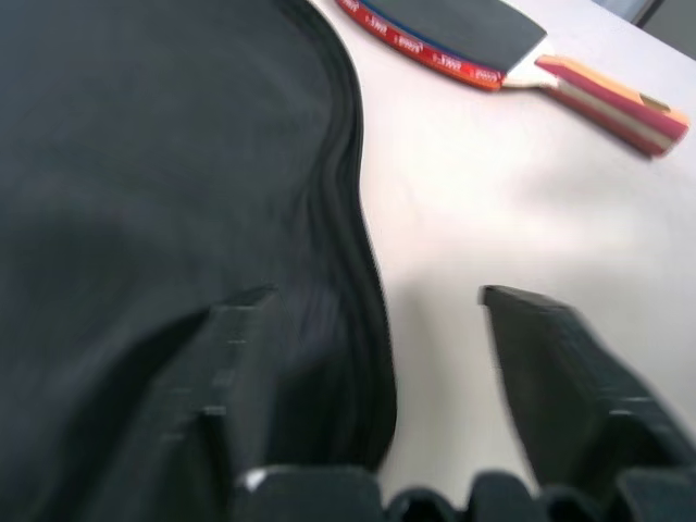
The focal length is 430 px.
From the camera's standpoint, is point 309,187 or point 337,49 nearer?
point 309,187

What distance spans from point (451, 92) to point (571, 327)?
0.208 m

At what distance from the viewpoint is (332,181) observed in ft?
0.522

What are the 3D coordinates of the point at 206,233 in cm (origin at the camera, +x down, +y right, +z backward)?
(-0.9, -4.3, -12.9)

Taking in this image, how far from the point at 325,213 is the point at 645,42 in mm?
472

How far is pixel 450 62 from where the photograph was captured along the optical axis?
0.241 meters

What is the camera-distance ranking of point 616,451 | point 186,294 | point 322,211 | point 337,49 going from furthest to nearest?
1. point 337,49
2. point 322,211
3. point 186,294
4. point 616,451

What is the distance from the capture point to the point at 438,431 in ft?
0.386

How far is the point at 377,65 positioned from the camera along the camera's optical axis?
0.797 feet

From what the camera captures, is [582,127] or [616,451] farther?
[582,127]

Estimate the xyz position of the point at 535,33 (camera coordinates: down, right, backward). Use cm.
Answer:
(-17.1, 13.9, -31.3)

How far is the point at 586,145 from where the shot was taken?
263 millimetres

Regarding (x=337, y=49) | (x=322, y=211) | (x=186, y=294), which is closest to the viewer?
(x=186, y=294)

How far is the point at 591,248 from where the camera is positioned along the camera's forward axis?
197 millimetres

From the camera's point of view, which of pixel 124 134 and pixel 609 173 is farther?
pixel 609 173

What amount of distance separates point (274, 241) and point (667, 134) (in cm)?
25.4

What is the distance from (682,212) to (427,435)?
231 mm

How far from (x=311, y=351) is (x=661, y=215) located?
227mm

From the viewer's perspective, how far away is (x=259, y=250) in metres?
0.133

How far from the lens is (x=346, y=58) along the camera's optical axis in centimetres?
21.9

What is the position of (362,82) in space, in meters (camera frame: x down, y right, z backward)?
(-0.096, 0.008, -0.227)

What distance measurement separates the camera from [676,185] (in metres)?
0.266
